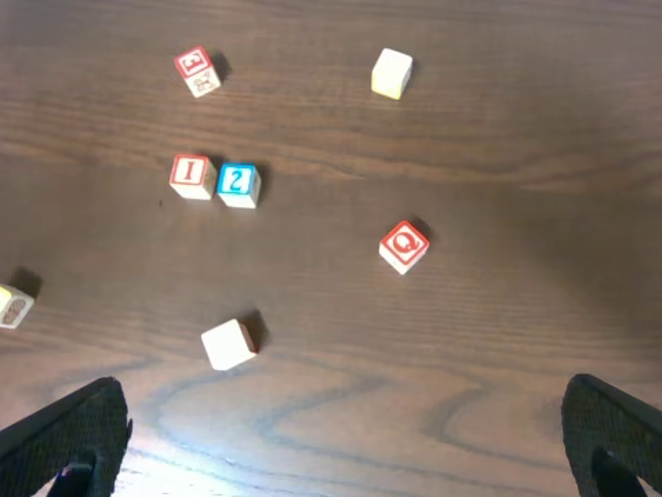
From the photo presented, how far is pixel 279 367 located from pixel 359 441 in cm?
8.8

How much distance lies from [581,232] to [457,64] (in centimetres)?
20.7

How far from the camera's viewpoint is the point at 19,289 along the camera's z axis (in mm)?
417

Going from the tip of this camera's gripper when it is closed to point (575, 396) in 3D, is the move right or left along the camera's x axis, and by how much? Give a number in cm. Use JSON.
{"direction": "right", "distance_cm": 4.9}

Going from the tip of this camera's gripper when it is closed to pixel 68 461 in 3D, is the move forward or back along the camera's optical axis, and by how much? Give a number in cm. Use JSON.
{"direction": "back", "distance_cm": 1.8}

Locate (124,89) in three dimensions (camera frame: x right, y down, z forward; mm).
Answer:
(-218, -169, 473)

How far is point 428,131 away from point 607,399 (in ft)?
1.256

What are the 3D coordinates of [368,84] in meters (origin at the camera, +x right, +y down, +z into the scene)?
(0.039, -0.166, 0.453)

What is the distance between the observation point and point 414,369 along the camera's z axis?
372 mm

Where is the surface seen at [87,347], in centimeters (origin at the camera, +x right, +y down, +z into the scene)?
(-21.5, 8.7, 39.7)

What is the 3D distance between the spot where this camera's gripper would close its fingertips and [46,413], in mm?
53

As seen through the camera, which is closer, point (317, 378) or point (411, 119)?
point (317, 378)

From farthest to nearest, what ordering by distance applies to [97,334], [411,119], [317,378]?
[411,119] > [97,334] > [317,378]

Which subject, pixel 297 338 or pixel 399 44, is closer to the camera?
pixel 297 338

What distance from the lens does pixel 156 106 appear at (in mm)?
464

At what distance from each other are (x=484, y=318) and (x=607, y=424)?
0.313 meters

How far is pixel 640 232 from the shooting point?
15.35 inches

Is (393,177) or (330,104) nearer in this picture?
(393,177)

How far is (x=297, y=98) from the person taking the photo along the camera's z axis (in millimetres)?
455

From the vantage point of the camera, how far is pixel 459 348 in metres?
0.374

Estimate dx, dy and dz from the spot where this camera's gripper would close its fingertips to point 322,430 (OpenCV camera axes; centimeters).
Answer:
(-0.8, 11.3, 26.9)

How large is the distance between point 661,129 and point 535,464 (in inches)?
12.99

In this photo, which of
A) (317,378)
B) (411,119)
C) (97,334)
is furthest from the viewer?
(411,119)

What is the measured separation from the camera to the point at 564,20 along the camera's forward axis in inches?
18.08

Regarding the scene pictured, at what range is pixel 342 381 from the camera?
1.223 ft

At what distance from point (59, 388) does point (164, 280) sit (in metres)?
0.126

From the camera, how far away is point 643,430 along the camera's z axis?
0.070m
